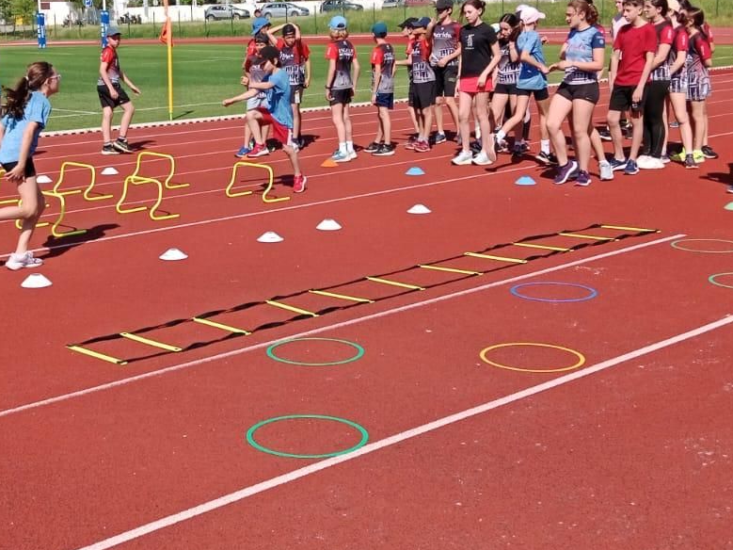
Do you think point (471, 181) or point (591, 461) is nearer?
point (591, 461)

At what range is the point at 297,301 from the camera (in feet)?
25.6

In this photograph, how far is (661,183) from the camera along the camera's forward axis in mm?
12681

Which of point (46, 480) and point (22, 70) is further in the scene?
point (22, 70)

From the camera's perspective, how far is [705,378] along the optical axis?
6323 millimetres

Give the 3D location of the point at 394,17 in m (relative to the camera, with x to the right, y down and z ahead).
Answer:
(1.52, -14.31, 62.57)

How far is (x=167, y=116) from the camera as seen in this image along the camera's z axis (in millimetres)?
20521

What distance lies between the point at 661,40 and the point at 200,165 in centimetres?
581

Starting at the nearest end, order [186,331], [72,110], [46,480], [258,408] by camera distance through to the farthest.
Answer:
[46,480], [258,408], [186,331], [72,110]

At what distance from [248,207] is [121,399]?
5.91m

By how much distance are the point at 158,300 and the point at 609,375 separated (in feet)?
10.4

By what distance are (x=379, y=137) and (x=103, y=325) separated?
10.7 metres

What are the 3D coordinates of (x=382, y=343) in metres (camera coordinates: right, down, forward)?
(0.09, 0.41, 6.86)

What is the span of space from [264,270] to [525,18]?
5487 millimetres

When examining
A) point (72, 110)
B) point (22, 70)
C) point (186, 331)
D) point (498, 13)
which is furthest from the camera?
point (498, 13)

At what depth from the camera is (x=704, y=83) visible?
13862 millimetres

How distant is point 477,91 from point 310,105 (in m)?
9.06

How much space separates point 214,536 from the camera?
4.33 metres

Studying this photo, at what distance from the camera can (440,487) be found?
4.83m

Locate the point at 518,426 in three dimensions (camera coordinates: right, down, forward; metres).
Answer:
(0.72, 0.72, 5.55)

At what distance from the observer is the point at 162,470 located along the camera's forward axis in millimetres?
4907

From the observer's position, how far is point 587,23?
1210 cm

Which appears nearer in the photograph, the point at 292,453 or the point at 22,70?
the point at 292,453
